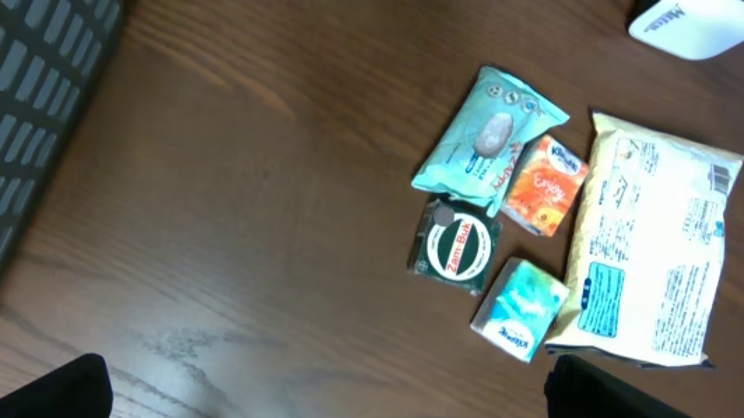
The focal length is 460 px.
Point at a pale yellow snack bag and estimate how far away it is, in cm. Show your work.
Location: (649, 235)
Edges: (624, 356), (670, 136)
Span in the image = sqrt((670 - 624)^2 + (356 - 136)^2) = 225 px
True span ≈ 19.1 cm
Depth = focal length * true span / span in the image = 460 * 19.1 / 225 = 39.0 cm
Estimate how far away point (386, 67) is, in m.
0.398
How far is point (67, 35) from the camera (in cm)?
26.9
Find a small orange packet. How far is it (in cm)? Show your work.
Location: (553, 172)
Edges: (524, 225), (563, 147)
Span in the image = sqrt((563 - 524)^2 + (225 - 147)^2) = 87 px
True span ≈ 7.5 cm
Depth = focal length * true span / span in the image = 460 * 7.5 / 87 = 39.7 cm
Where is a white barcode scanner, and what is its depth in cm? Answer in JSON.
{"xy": [702, 6], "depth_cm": 37.6}
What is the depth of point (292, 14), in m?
0.388
